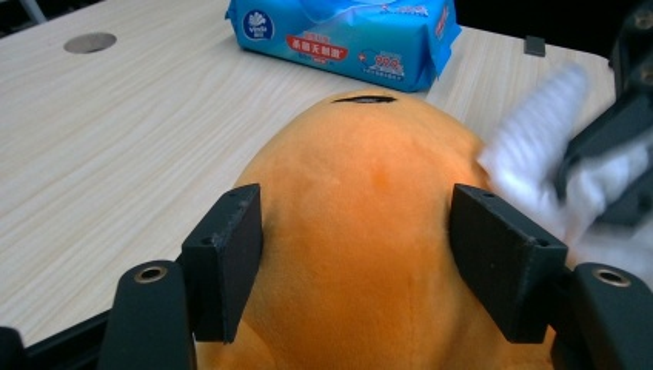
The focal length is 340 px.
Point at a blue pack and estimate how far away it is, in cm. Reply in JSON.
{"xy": [378, 42], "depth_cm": 28.1}
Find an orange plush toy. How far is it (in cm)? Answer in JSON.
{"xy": [364, 304], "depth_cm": 8.8}
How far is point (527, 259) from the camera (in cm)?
6.6
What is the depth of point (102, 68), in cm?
31.8
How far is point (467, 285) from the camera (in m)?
0.090
